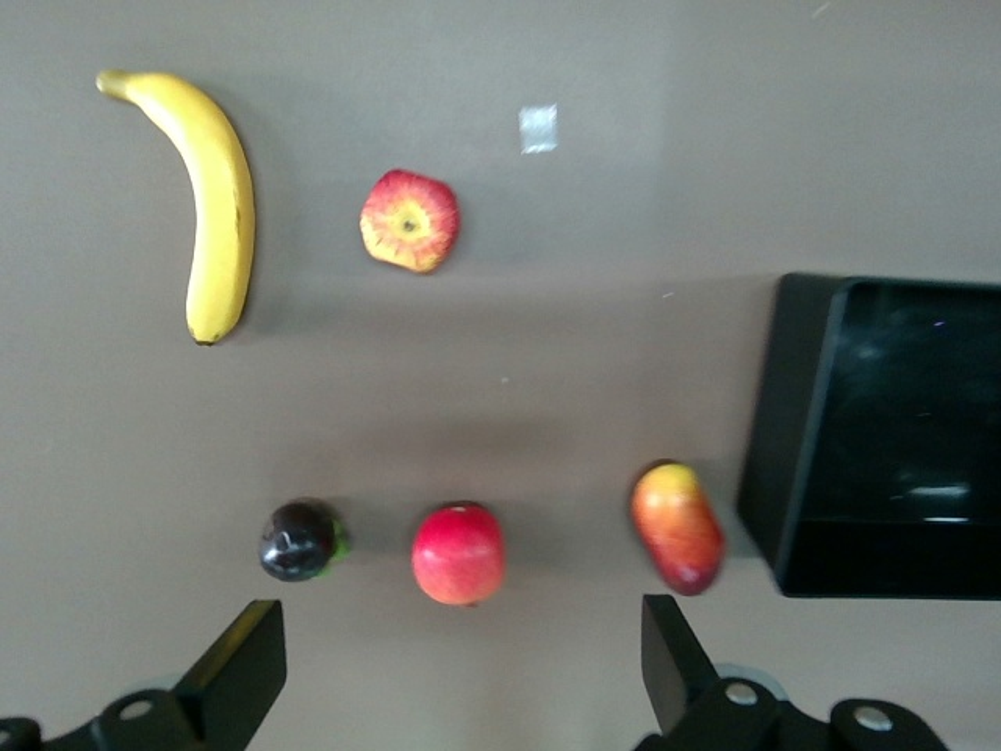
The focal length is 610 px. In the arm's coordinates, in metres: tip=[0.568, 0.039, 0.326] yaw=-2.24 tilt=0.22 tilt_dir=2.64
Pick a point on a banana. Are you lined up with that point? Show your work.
Banana: at (179, 108)
Where the gripper would land: (475, 336)
Gap right in the picture ≈ -0.193 m
Gap up in the picture ≈ 0.168 m
Picture right, in the arm's axes = (cos(yaw), sin(yaw)) = (cos(-2.24), sin(-2.24)) = (-0.620, -0.784)
Picture up, in the arm's axes = (-sin(yaw), cos(yaw)) = (0.784, -0.620)
Move = gap right × picture right + gap up × picture up = -0.193 × (-0.620, -0.784) + 0.168 × (0.784, -0.620) = (0.251, 0.047) m
Target = tip + move = (0.568, 0.039) + (0.251, 0.047) = (0.819, 0.086) m
Distance to move = √(0.251² + 0.047²) = 0.255 m
Lined up (within 0.02 m)? 0.255 ≥ 0.02, so no
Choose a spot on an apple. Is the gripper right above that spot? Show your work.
Apple: at (409, 222)
Where the gripper would land: (475, 336)
Gap right in the picture ≈ -0.040 m
Gap up in the picture ≈ 0.091 m
Picture right, in the arm's axes = (cos(yaw), sin(yaw)) = (cos(-2.24), sin(-2.24)) = (-0.620, -0.784)
Picture up, in the arm's axes = (-sin(yaw), cos(yaw)) = (0.784, -0.620)
Move = gap right × picture right + gap up × picture up = -0.040 × (-0.620, -0.784) + 0.091 × (0.784, -0.620) = (0.096, -0.025) m
Target = tip + move = (0.568, 0.039) + (0.096, -0.025) = (0.664, 0.014) m
Distance to move = √(0.096² + (-0.025)²) = 0.099 m
Lined up (within 0.02 m)? 0.099 ≥ 0.02, so no
